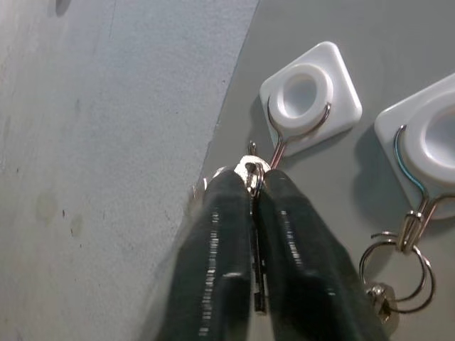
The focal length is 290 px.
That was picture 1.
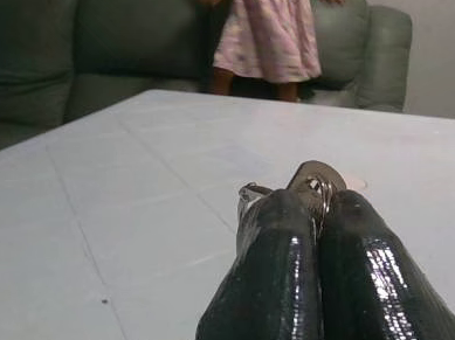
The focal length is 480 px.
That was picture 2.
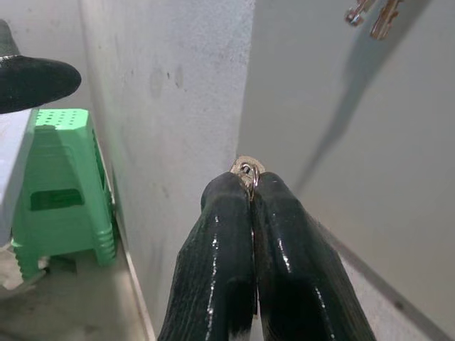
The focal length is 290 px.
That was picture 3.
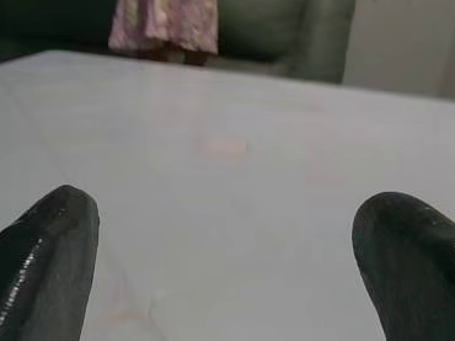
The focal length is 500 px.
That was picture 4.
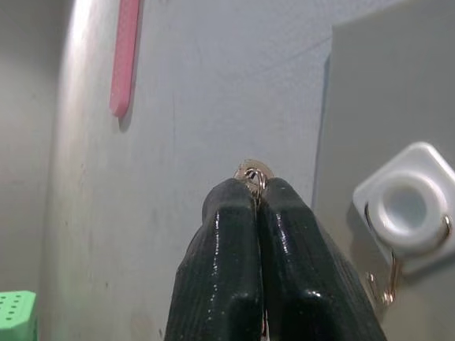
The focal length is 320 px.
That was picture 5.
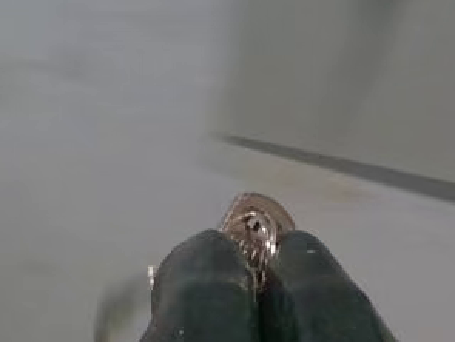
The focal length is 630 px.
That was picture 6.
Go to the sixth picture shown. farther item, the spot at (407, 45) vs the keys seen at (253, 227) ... The spot at (407, 45).
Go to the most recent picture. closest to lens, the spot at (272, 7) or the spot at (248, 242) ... The spot at (248, 242).
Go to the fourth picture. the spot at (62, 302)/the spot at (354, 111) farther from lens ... The spot at (354, 111).
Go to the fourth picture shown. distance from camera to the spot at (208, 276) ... 29.4 cm.
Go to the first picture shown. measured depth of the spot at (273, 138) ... 14.4 cm.
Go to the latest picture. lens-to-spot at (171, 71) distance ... 42.4 cm.
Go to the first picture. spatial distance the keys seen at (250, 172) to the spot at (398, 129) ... 5.5 cm.
